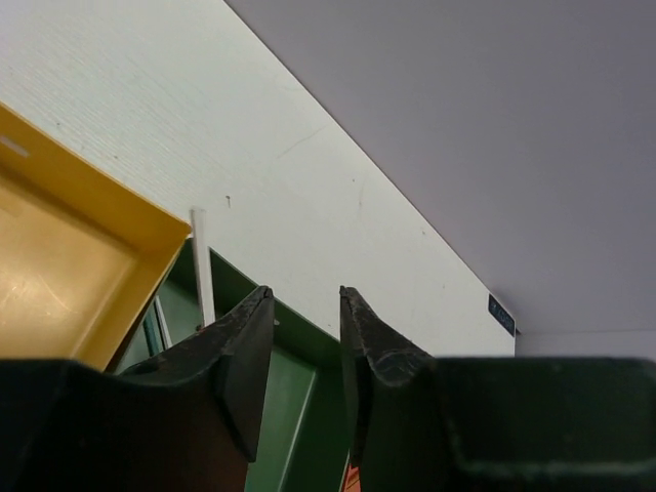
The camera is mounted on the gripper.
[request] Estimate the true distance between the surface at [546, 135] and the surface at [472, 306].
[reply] 29.5 centimeters
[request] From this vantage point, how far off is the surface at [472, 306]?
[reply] 61.1 centimeters
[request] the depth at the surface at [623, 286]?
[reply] 56.5 centimeters
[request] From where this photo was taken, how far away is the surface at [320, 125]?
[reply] 43.3 centimeters
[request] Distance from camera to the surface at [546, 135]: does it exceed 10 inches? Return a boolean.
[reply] true
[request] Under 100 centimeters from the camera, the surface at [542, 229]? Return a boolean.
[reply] true
